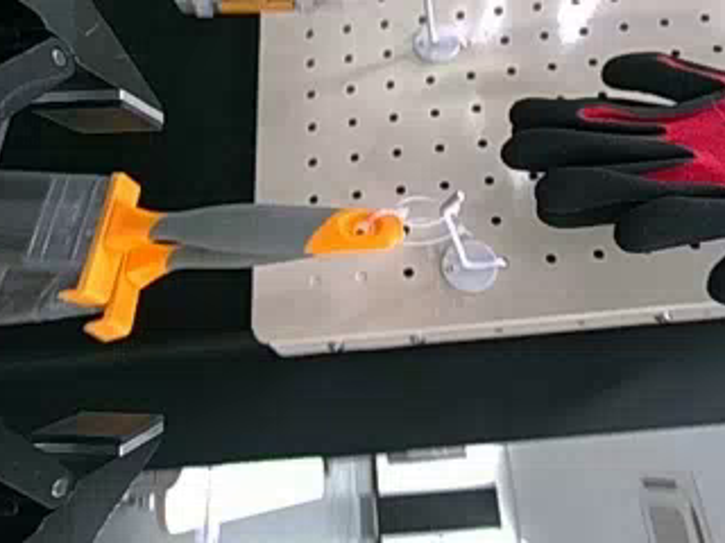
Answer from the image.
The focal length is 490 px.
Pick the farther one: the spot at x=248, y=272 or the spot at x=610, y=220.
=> the spot at x=248, y=272
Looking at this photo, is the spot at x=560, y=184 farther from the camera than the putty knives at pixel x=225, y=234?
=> no
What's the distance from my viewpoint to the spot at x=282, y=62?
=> 37.3cm
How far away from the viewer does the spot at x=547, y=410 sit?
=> 29.3cm
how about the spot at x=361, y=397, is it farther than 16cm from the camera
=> yes
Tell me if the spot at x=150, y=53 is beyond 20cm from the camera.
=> yes
